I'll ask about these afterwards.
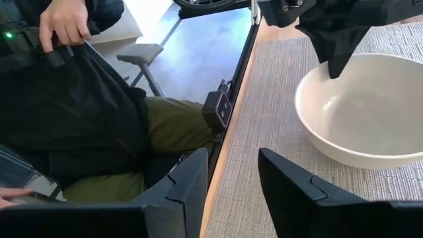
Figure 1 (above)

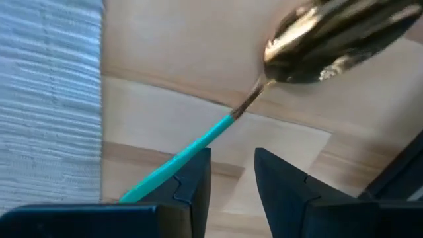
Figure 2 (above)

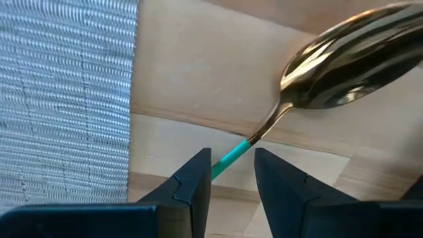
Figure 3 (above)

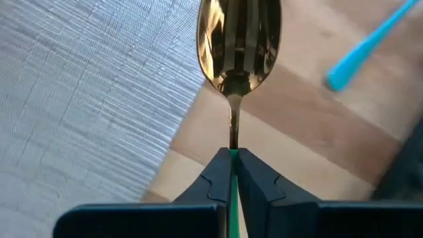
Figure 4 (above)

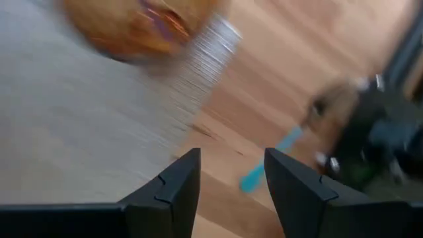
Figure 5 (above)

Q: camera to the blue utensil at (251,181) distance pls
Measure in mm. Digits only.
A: 242
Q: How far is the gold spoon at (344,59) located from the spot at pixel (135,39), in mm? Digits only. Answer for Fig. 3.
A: 81
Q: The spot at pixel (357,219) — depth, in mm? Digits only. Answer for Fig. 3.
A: 40
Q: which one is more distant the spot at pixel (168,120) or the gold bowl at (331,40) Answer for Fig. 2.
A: spot at pixel (168,120)
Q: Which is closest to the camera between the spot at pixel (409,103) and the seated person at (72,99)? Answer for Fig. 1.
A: spot at pixel (409,103)
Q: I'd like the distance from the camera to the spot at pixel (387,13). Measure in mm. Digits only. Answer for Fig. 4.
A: 162
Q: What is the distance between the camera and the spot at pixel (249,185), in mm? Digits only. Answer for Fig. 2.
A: 131
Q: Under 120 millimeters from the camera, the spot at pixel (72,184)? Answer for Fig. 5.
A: No
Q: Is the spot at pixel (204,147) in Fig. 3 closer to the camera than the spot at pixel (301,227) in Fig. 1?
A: No
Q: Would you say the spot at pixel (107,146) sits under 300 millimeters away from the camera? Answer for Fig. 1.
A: No
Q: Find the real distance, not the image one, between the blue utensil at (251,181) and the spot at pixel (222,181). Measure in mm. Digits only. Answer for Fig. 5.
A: 33
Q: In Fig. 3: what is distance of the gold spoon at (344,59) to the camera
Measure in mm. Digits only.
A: 83
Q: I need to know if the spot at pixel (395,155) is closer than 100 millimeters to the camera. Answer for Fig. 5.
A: No
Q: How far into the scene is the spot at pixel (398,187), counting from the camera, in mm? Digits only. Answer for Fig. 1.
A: 229
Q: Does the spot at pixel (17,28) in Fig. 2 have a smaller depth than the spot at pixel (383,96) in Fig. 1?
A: Yes
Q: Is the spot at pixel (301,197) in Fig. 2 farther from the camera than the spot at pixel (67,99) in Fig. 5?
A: No
